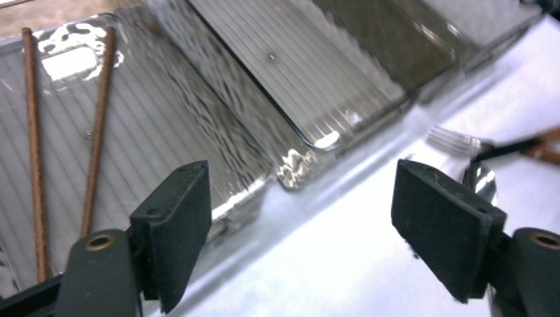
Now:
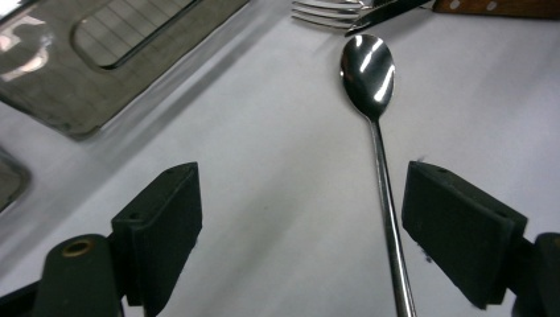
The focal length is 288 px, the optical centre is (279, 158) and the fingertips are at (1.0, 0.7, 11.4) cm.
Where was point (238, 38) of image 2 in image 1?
[390, 145]
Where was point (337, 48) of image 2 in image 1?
[456, 166]
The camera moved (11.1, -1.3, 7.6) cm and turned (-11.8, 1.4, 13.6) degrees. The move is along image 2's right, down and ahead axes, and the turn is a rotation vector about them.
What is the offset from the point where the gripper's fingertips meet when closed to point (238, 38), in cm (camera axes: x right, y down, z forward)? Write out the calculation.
In image 1: (390, 145)
Lens distortion: small
Without the rotation = (390, 145) rotated by (11.8, -1.4, -13.6) degrees = (373, 59)
Shift in x = 373 - 238 = 135 px
Pixels from centre = 373 - 279 = 94 px
Depth = (focal length * move right - pixels from centre * move ahead) / shift = (288 * 11.1 - 94 * 7.6) / 135 = (3196.8 - 714.4) / 135 = 2482.4 / 135 = 18.4 cm
Right of the camera = (x - centre x) * depth / focal length = (238 - 279) * 18.4 / 288 = -2.6 cm
Down from the camera = (y - centre y) * depth / focal length = (38 - 158) * 18.4 / 288 = -7.7 cm
Offset = (right, down, depth) - fingertips = (-2.6, -7.7, 18.4) - (1.0, 0.7, 11.4) = (-3.6, -8.4, 7.0) cm
Would the fingertips close on that exact spot? no
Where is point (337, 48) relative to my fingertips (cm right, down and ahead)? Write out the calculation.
In image 1: (456, 166)
Lens distortion: small
Without the rotation = (456, 166) rotated by (11.8, -1.4, -13.6) degrees = (442, 65)
Shift in x = 442 - 337 = 105 px
Pixels from centre = 442 - 279 = 163 px
Depth = (focal length * move right - pixels from centre * move ahead) / shift = (288 * 11.1 - 163 * 7.6) / 105 = (3196.8 - 1238.8) / 105 = 1958 / 105 = 18.6 cm
Right of the camera = (x - centre x) * depth / focal length = (337 - 279) * 18.6 / 288 = 3.7 cm
Down from the camera = (y - centre y) * depth / focal length = (48 - 158) * 18.6 / 288 = -7.1 cm
Offset = (right, down, depth) - fingertips = (3.7, -7.1, 18.6) - (1.0, 0.7, 11.4) = (2.7, -7.8, 7.2) cm
Would the fingertips close on that exact spot? no
